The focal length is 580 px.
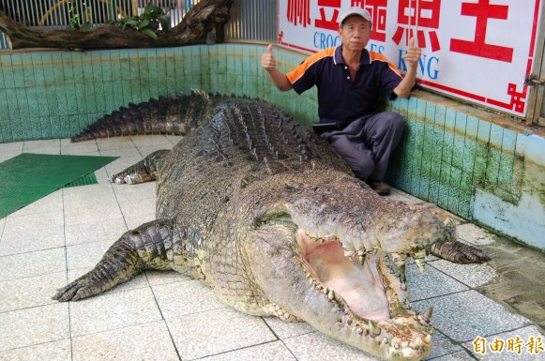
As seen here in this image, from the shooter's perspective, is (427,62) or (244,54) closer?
(427,62)

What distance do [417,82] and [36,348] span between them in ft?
9.95

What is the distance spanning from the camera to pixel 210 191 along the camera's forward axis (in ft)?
10.4

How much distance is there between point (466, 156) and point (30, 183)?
338cm

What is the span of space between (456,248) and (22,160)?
3.98m

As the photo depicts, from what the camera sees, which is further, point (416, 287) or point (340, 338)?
point (416, 287)

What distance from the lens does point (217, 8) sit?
6.57 metres

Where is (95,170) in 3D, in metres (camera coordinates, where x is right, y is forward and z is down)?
(-1.56, 5.06, -0.09)

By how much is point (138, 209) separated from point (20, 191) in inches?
42.3

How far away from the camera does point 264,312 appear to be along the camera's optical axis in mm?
2600

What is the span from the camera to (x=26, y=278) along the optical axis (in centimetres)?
312

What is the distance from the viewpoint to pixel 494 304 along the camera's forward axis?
2695mm

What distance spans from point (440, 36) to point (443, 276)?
170 cm

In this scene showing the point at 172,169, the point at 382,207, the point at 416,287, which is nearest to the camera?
the point at 382,207

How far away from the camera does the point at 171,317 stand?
269 cm

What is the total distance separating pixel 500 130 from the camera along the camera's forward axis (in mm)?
3368

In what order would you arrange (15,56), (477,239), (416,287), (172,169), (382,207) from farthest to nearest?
(15,56) > (172,169) > (477,239) > (416,287) > (382,207)

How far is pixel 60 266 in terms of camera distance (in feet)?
10.7

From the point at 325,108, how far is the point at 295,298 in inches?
104

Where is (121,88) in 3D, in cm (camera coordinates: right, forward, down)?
(-167, 636, -101)

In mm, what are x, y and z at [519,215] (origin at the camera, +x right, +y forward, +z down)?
(1429, 3333, 201)

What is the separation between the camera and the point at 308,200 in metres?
2.27

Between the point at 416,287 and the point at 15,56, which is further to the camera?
the point at 15,56
